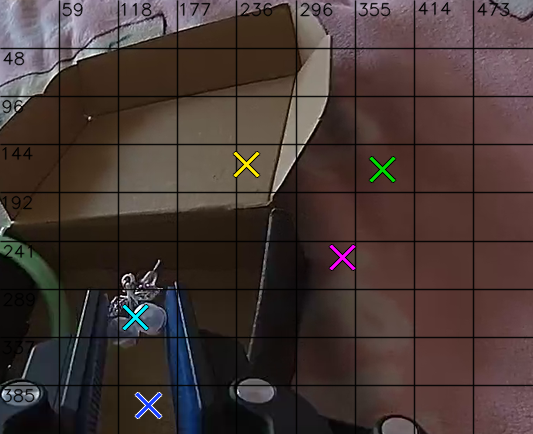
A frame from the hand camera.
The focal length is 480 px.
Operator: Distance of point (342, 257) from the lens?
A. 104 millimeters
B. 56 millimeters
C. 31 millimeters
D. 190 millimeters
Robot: D
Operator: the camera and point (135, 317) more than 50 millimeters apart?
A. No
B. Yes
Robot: B
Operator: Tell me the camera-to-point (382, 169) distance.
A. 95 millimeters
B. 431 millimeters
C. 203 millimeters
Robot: C
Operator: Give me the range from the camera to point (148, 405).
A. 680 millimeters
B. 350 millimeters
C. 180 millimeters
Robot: C
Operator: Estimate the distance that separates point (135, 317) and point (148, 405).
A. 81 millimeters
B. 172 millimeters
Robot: A
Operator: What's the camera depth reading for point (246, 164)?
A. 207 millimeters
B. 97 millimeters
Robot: A
